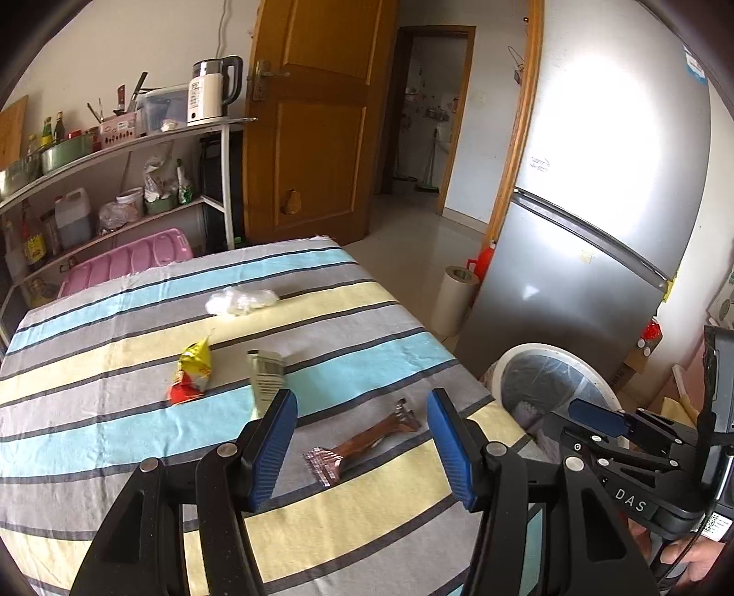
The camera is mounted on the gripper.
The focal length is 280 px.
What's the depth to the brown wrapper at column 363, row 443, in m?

~0.170 m

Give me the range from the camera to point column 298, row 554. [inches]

~4.7 in

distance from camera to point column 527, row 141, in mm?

~488 mm

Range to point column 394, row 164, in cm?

~267.2 cm

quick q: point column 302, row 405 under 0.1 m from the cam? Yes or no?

No

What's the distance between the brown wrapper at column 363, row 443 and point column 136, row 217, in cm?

~120.4 cm

